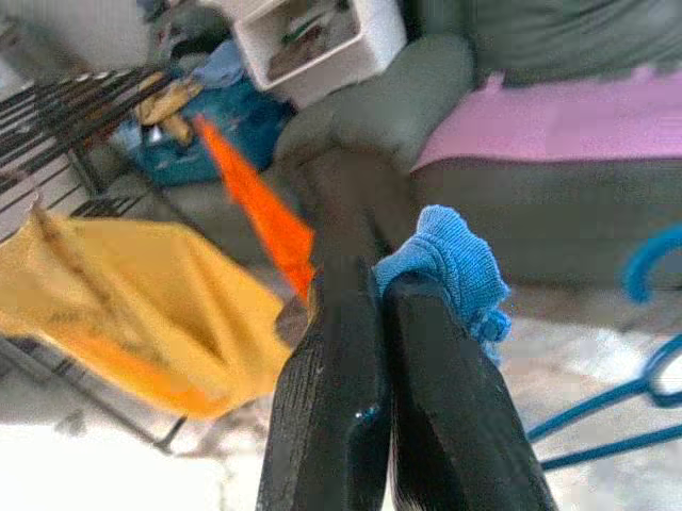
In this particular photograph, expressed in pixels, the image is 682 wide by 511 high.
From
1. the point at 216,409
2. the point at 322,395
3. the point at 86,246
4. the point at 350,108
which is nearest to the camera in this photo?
the point at 322,395

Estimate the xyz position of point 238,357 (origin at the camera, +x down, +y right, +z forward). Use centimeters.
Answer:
(19.6, -20.1, 81.7)

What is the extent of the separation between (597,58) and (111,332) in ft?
3.972

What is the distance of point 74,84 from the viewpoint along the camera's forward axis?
1.073 meters

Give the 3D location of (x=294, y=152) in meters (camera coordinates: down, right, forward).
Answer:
(-0.265, -0.127, 1.116)

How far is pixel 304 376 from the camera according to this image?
0.214 feet

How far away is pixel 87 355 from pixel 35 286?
0.487ft

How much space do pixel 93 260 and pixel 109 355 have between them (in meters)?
0.188

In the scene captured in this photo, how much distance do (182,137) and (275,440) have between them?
1.373 metres

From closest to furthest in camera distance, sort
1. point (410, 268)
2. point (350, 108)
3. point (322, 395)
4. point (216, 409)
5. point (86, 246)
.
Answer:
1. point (322, 395)
2. point (410, 268)
3. point (86, 246)
4. point (216, 409)
5. point (350, 108)

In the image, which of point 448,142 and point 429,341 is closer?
point 429,341

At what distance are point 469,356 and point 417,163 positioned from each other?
36.20 inches

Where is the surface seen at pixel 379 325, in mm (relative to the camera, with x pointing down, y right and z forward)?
(12, 6, 72)

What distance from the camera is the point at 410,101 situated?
3.341 ft

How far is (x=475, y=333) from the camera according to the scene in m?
0.102

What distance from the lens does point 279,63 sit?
3.902ft

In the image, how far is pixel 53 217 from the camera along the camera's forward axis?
658 mm

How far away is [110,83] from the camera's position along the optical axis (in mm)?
1030

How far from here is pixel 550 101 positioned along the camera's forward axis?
96.8cm

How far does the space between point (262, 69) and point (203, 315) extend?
75.9cm

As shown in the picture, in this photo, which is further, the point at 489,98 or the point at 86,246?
the point at 489,98

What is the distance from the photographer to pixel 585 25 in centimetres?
100.6

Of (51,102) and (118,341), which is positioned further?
(51,102)
